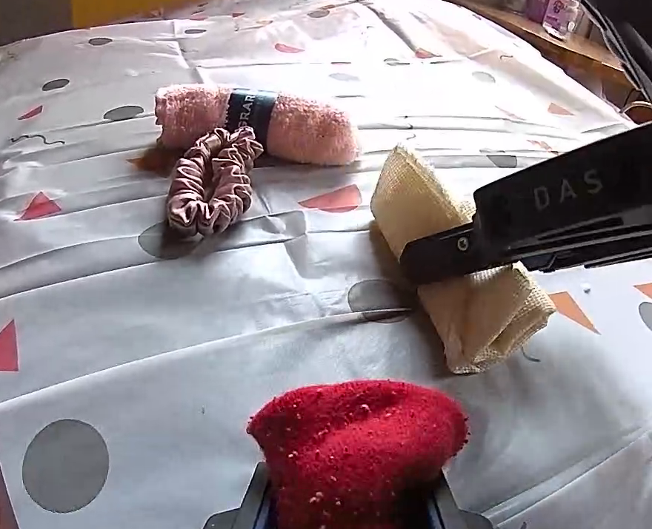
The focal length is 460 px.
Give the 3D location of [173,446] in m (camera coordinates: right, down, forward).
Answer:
(-0.048, 0.054, 0.127)

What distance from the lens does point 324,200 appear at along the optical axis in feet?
0.796

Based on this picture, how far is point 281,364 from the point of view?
0.517 ft

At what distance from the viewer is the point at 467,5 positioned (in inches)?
41.33

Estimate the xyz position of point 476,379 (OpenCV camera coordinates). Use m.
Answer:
(0.057, 0.043, 0.163)

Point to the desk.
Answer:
[180, 311]

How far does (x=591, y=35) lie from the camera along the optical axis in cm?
133.5

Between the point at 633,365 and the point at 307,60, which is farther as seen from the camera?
the point at 307,60

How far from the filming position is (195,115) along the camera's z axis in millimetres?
251

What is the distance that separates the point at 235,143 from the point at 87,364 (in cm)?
14.5

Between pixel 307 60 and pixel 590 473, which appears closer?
pixel 590 473

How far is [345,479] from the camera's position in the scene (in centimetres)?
9.1

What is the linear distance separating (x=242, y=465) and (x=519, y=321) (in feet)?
0.356

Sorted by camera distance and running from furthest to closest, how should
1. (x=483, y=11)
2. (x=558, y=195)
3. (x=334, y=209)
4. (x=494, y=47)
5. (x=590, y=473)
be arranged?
(x=483, y=11) > (x=494, y=47) > (x=334, y=209) > (x=590, y=473) > (x=558, y=195)

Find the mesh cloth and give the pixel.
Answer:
(475,311)

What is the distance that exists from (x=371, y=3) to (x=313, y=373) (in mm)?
586

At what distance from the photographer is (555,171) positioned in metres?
0.099

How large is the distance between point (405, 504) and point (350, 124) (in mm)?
218

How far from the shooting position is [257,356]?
159 millimetres
